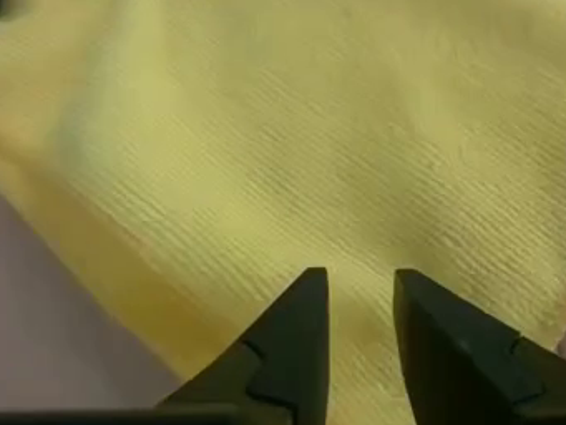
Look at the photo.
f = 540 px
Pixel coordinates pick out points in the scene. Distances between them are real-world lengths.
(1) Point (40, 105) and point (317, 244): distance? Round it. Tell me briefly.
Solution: Straight-line distance, point (40, 105) to point (317, 244): 4 inches.
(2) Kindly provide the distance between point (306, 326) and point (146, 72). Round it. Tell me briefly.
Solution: Straight-line distance, point (306, 326) to point (146, 72): 5 inches.
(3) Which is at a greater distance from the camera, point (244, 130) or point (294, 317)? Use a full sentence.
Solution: In this photo, of point (244, 130) and point (294, 317), the more distant one is point (244, 130).
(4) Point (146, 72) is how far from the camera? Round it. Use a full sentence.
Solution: The camera is separated from point (146, 72) by 7 inches.
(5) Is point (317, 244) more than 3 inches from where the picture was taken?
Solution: yes
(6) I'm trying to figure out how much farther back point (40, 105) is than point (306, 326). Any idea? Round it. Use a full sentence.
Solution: The depth of point (40, 105) exceeds that of point (306, 326) by 3 inches.
